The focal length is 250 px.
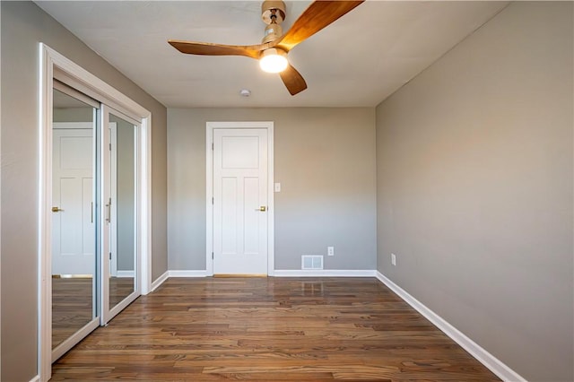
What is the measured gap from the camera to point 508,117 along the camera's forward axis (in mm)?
1545

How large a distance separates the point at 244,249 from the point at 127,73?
2.41m

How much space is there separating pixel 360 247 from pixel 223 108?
2.70m

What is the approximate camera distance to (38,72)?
1.52m

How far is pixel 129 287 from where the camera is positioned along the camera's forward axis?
106 inches

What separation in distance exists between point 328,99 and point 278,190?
1.35 meters

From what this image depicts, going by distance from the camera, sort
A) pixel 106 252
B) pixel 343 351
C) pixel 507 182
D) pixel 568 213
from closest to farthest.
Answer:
pixel 568 213, pixel 507 182, pixel 343 351, pixel 106 252

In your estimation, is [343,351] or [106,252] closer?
[343,351]

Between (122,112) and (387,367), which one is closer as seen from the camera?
(387,367)

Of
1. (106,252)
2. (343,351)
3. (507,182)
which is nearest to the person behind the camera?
(507,182)

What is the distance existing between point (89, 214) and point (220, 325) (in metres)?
1.46

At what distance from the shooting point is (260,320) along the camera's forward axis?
2324mm

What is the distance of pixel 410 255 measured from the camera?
8.72ft

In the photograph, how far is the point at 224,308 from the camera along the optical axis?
2553 mm

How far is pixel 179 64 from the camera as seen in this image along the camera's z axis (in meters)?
2.23

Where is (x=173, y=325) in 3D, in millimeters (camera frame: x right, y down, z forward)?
(-1013, 1197, 2256)

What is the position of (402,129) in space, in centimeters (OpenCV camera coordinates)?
(128, -68, 280)

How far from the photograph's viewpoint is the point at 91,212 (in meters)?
2.14

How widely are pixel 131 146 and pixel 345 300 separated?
9.35 ft

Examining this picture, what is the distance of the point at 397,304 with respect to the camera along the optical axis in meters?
2.66

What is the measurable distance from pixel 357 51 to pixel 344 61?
0.56 feet

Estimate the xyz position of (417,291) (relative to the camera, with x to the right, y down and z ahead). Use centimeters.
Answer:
(131, 101, 253)
